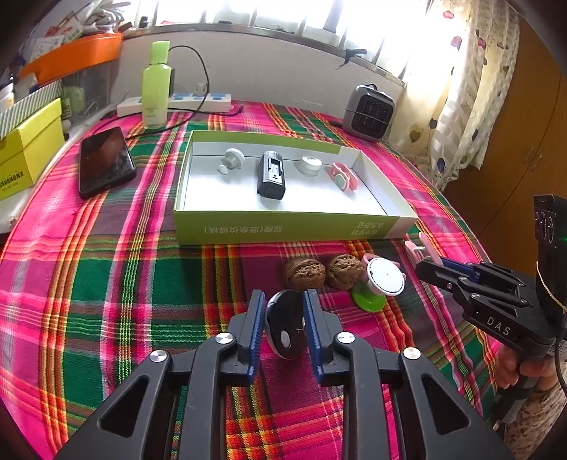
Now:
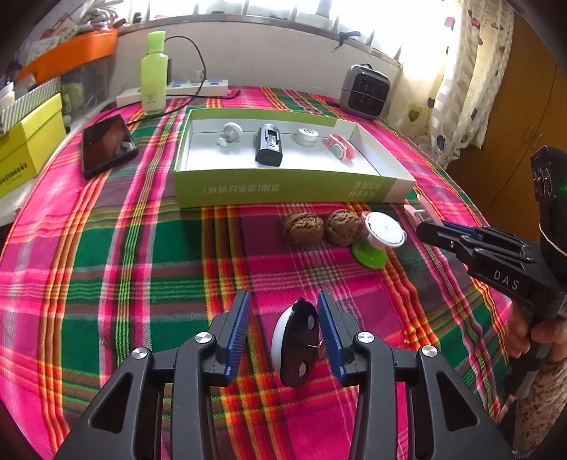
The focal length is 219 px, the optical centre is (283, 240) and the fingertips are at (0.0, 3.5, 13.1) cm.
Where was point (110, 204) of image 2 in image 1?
[107, 232]
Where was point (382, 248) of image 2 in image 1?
[382, 294]
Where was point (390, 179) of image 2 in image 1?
[393, 218]
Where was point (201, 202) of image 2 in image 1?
[201, 241]
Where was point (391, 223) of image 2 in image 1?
[392, 269]
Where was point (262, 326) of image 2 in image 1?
[262, 373]
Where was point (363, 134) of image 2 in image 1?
[366, 163]
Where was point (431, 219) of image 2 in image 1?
[431, 258]
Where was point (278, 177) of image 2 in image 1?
[280, 219]
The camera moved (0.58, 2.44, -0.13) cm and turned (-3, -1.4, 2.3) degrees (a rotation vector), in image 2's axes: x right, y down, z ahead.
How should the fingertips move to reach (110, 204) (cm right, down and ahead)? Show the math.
Match in image 1: (107, 232)
Lens distortion: too large to triangulate
Depth ≈ 15.1 cm
Right of the camera ≈ -15.7 cm
Down from the camera ≈ -3.3 cm
Offset = (right, down, depth) - fingertips = (-15.7, -3.3, 15.1) - (0.0, 3.5, 13.1) = (-15.7, -6.8, 2.0) cm
Would closing now pinch that exact spot? no
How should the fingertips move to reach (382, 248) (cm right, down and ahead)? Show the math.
Match in image 1: (382, 294)
Lens distortion: too large to triangulate
Depth ≈ 15.3 cm
Right of the camera ≈ 7.5 cm
Down from the camera ≈ 0.6 cm
Offset = (right, down, depth) - fingertips = (7.5, 0.6, 15.3) - (0.0, 3.5, 13.1) = (7.5, -2.9, 2.2) cm
Would closing now pinch that exact spot? no
